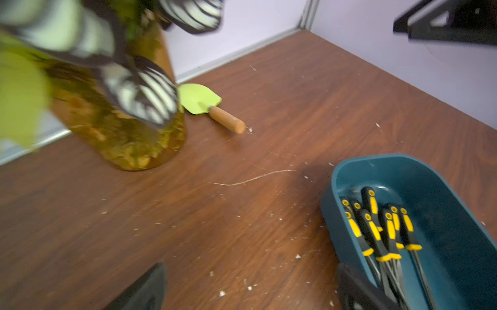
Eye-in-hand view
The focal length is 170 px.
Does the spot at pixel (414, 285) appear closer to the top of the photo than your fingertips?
No.
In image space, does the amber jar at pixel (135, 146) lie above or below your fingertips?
Above.
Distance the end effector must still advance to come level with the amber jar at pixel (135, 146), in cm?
Approximately 16.8 centimeters.
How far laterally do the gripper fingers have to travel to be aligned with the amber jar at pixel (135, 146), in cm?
15.8 centimeters left.
